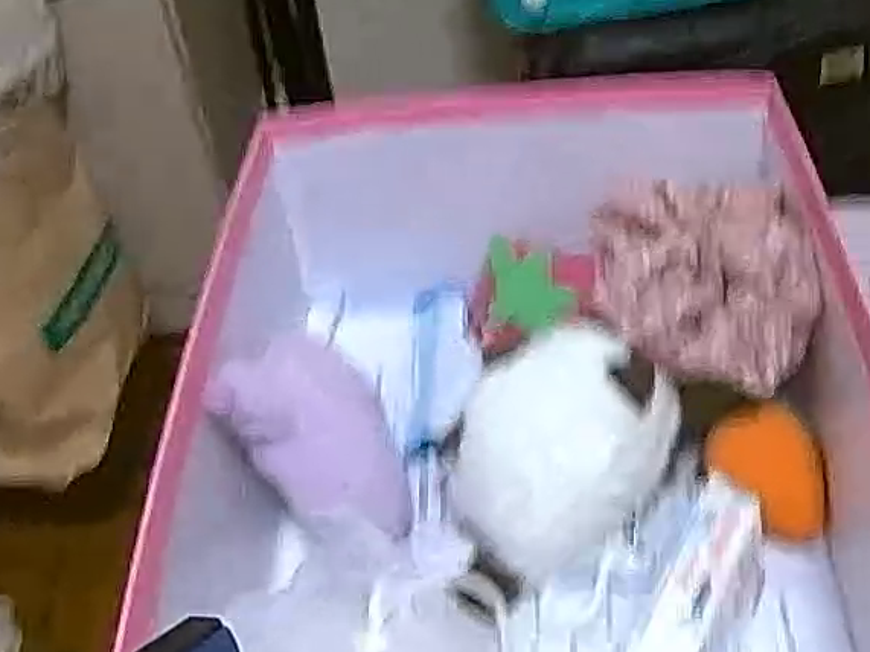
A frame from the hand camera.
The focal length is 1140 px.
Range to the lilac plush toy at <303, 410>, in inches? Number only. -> 14.3
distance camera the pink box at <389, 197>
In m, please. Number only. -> 0.456
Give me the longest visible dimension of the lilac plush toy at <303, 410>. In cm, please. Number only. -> 7.8
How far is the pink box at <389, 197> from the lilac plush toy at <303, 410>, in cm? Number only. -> 12.6
